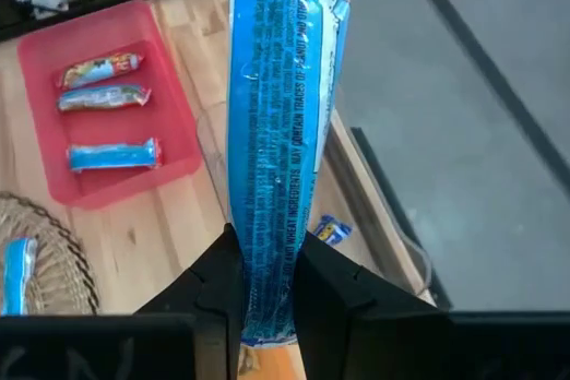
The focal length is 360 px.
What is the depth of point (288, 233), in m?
0.083
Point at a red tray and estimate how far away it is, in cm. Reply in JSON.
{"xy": [114, 126], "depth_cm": 49.7}
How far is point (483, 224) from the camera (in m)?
1.296
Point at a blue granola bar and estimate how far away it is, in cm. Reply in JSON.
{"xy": [277, 130], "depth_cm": 7.9}
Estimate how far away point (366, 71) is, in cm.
151.6
